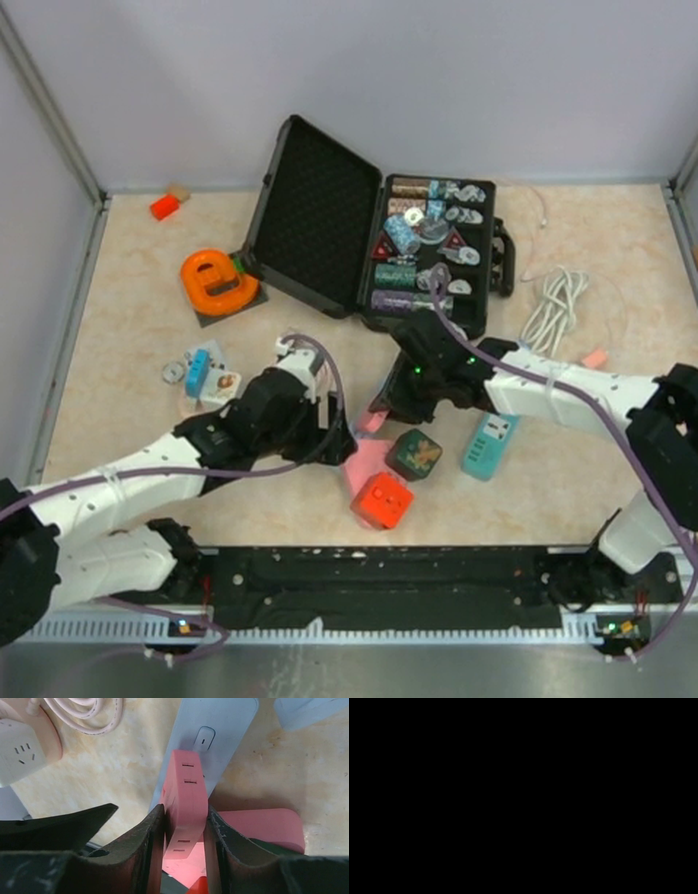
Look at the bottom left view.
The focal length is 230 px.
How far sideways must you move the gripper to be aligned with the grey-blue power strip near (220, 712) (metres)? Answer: right: 0.021 m
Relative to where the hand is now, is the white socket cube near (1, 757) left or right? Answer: left
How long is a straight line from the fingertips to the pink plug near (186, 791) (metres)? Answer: 0.035 m
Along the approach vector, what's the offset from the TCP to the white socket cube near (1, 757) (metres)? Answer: 0.087 m
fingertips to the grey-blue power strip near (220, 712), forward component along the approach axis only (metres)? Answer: 0.031 m
